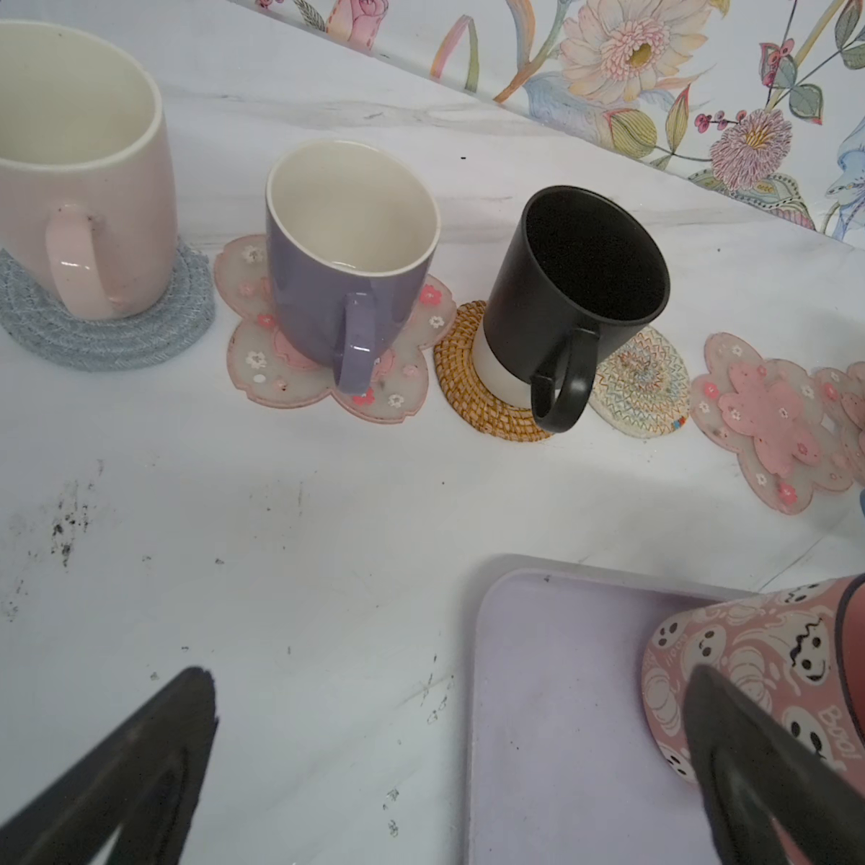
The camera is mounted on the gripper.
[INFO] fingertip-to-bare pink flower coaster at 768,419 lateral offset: 0.270 meters right.
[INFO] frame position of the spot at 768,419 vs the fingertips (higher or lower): Higher.
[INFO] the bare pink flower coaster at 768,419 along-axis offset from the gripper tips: 0.298 meters.
